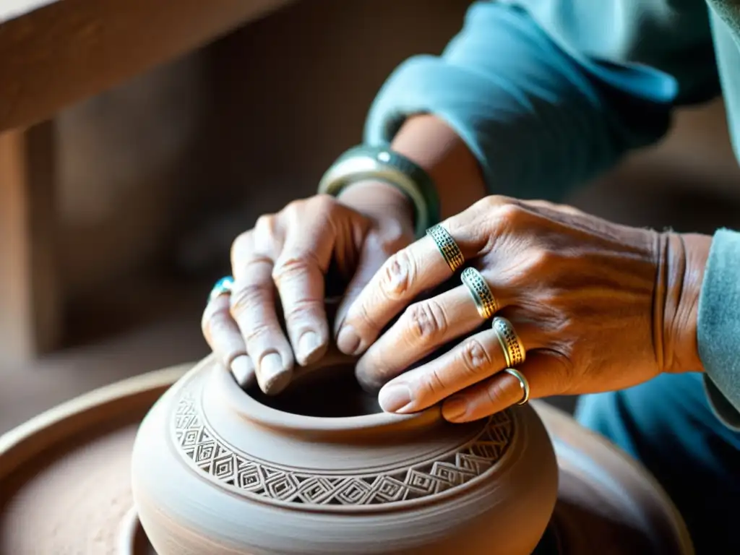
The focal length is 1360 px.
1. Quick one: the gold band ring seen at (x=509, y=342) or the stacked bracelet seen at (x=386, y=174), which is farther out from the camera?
the stacked bracelet
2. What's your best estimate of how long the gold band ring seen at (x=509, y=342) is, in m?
0.022 m
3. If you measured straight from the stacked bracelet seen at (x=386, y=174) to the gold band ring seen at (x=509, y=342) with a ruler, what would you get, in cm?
16.1 cm
